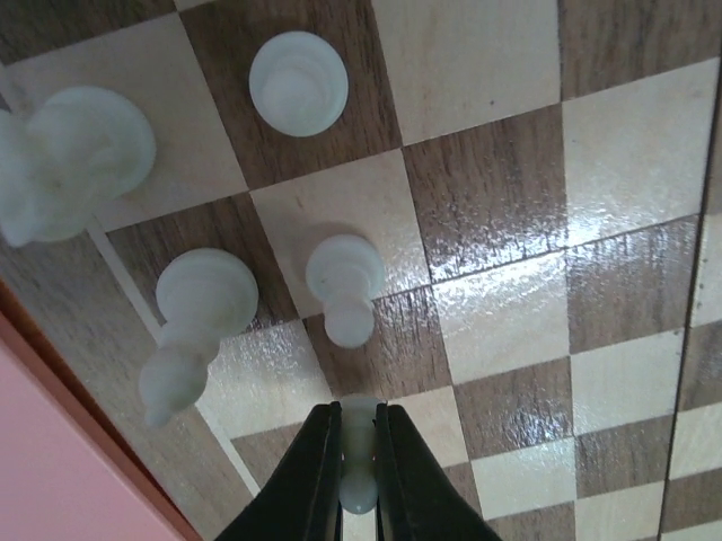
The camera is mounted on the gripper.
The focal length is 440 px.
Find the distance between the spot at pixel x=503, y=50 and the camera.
0.074 m
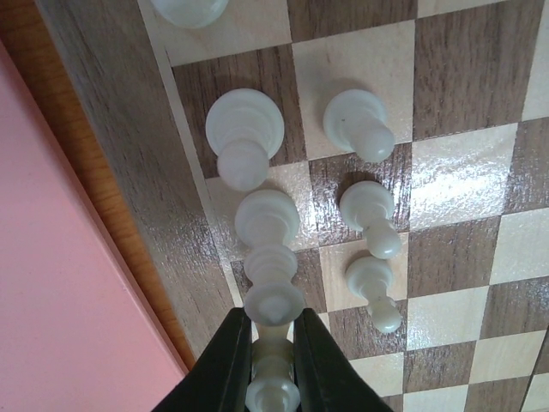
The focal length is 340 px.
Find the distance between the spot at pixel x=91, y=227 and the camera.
0.113 m
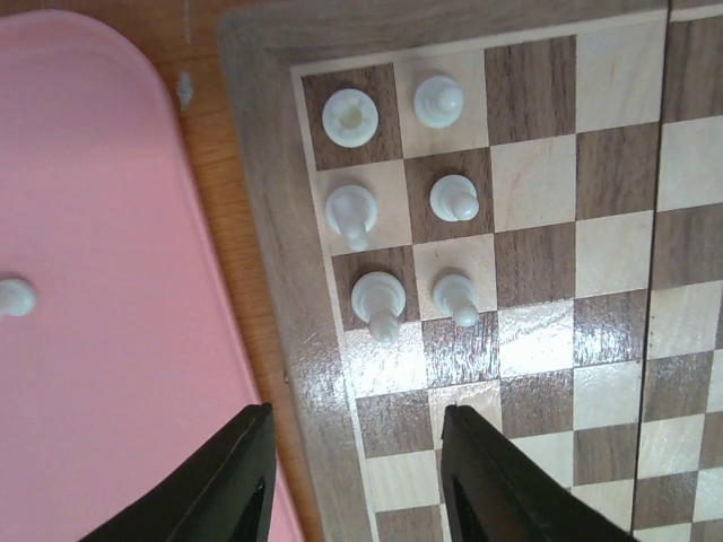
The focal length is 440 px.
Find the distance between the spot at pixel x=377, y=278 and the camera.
0.159 m
